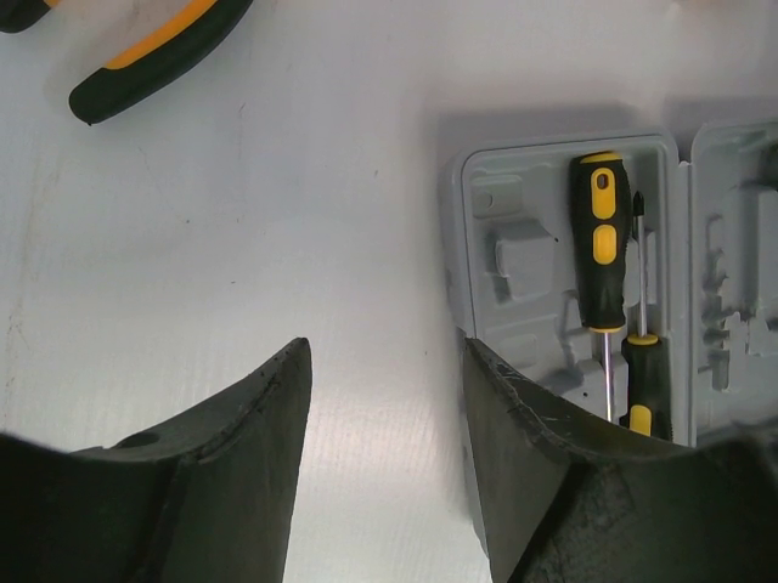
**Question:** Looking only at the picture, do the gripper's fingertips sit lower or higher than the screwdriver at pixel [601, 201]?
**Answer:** Lower

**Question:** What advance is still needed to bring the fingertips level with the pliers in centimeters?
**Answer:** Approx. 8.2 cm

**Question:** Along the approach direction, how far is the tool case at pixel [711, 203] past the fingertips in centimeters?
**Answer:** Approx. 12.2 cm

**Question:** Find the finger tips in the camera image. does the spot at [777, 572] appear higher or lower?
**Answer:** Lower

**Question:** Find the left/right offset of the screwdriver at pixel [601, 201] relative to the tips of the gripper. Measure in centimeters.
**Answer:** Right by 9.7 cm

